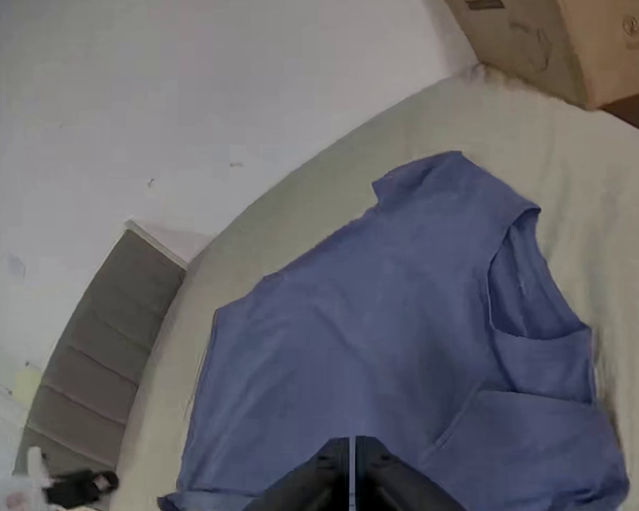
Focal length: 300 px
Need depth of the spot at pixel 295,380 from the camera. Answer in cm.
roughly 40.1 cm
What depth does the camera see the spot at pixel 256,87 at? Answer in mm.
roughly 950 mm
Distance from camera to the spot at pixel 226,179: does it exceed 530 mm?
yep
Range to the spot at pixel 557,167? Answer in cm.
roughly 33.3 cm
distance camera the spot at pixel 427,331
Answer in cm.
roughly 31.2 cm
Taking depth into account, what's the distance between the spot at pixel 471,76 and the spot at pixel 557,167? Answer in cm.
roughly 60.0 cm
